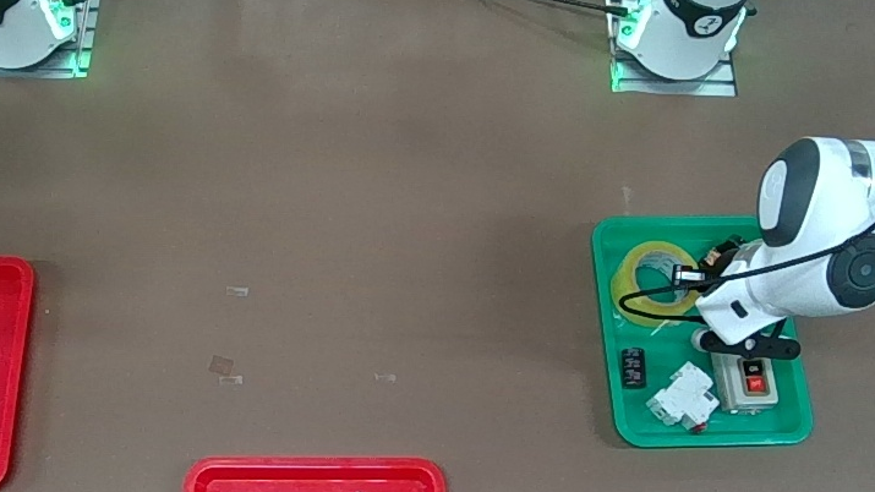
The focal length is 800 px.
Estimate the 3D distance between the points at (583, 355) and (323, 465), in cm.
39.6
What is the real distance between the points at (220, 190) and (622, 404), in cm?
65.4
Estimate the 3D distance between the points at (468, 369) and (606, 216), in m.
0.31
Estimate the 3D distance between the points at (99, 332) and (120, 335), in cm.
3.0
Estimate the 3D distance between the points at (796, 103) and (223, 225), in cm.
91.1
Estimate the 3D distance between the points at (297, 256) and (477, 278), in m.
0.26
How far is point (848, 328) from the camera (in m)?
1.13
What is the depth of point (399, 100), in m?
1.24
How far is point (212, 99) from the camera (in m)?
1.25
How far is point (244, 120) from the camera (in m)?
1.24
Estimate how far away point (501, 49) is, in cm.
128.3
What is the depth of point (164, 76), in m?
1.27
